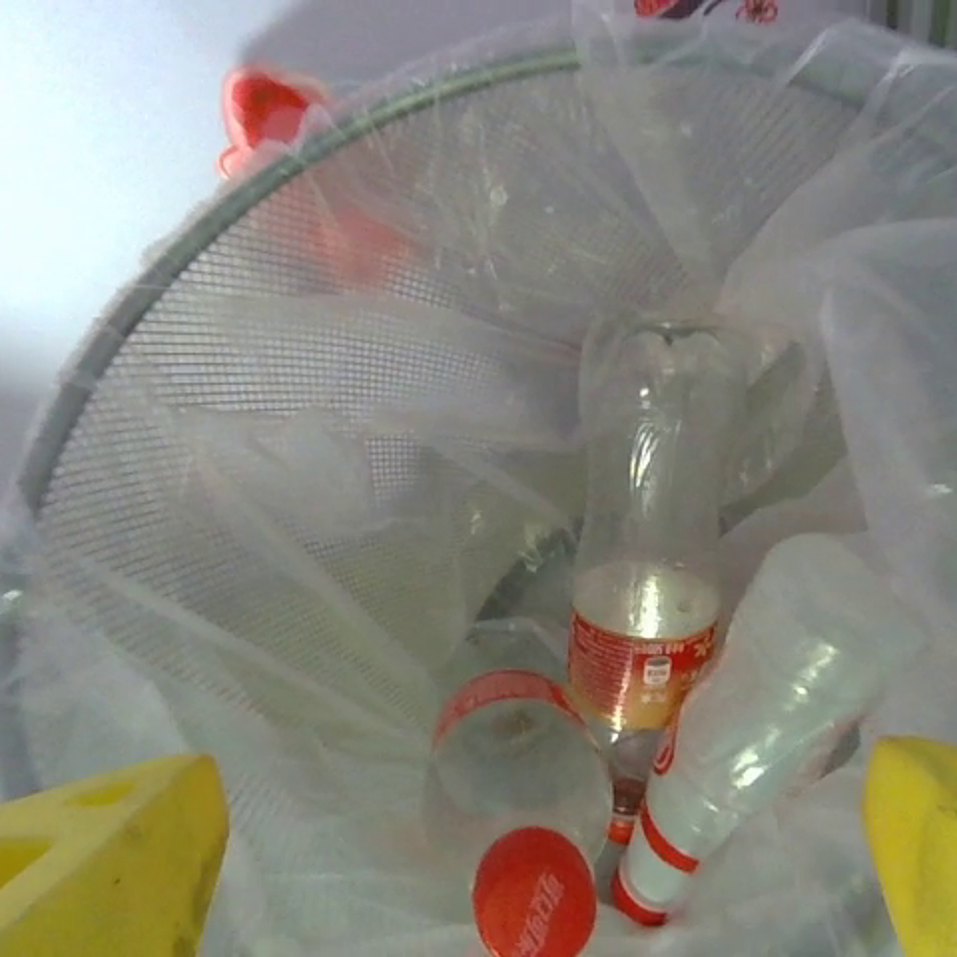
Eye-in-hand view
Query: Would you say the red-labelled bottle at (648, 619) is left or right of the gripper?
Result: Right
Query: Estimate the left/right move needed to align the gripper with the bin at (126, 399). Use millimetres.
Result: Left: 126 mm
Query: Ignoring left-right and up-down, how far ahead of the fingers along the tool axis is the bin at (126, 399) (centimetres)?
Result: Approximately 15.9 cm
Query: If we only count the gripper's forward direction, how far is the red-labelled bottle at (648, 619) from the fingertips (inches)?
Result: Approximately 6.3 in
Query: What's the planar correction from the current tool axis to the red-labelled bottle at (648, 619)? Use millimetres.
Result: Right: 41 mm / down: 88 mm
